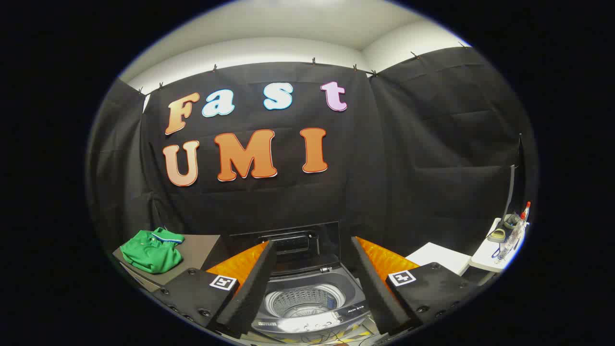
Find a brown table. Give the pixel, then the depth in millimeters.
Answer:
[199,250], 311 millimeters

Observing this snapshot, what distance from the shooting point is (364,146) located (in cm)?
108.5

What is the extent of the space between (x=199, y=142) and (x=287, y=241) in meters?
0.902

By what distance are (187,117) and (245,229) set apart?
1022 millimetres

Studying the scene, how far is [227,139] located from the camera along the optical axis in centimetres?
86.1

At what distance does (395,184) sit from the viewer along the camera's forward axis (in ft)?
3.504

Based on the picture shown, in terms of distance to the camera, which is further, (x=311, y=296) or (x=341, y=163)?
(x=341, y=163)

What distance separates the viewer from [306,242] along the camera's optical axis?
49.4 cm

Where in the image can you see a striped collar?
(166, 240)

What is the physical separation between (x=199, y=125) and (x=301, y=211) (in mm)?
980

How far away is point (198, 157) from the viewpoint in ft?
2.718

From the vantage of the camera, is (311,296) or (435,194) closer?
(311,296)

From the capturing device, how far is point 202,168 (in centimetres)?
84.5

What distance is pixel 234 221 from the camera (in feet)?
3.060

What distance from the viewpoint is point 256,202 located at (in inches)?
37.21

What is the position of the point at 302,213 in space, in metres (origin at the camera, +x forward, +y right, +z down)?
(1.016, -0.058, 0.256)

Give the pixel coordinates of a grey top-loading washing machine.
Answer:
(307, 307)

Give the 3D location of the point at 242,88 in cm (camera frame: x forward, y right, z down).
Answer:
(85.0, -48.0, -73.4)

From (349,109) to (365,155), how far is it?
0.420 meters

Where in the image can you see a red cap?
[522, 216]

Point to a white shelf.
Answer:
[492,252]
